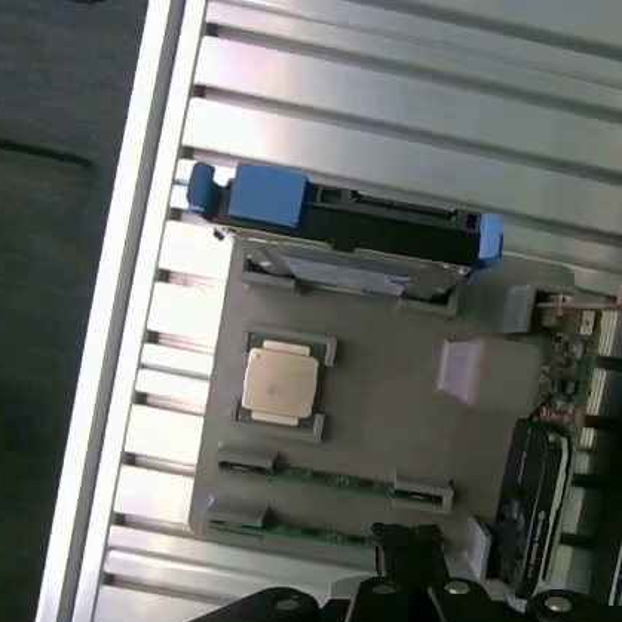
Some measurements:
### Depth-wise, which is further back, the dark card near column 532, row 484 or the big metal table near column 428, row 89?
big metal table

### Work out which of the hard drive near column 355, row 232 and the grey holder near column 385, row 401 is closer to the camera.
hard drive

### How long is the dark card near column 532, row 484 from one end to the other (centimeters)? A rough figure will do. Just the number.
9

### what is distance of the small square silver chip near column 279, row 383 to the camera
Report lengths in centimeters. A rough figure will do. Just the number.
35

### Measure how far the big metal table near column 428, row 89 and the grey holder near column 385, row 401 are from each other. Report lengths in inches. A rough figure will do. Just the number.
8

